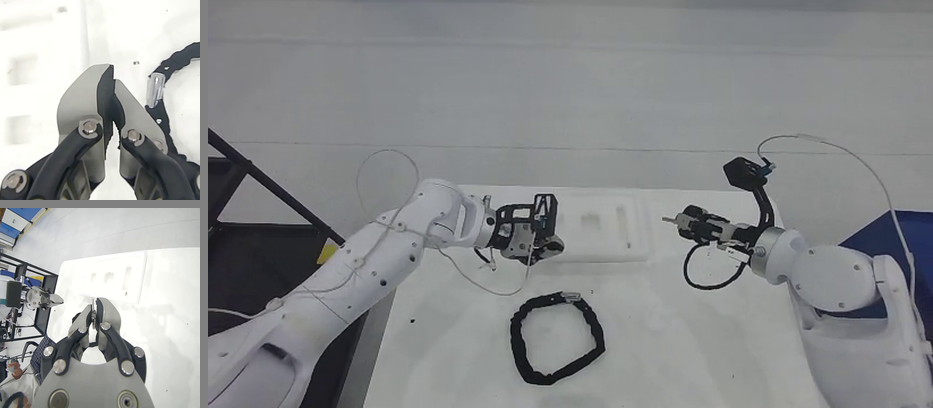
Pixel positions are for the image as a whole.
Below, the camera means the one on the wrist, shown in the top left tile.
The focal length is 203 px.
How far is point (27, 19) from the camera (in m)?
0.331
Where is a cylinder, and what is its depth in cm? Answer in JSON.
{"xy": [156, 90], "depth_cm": 27.4}
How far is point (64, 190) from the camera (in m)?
0.073
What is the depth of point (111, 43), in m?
0.335
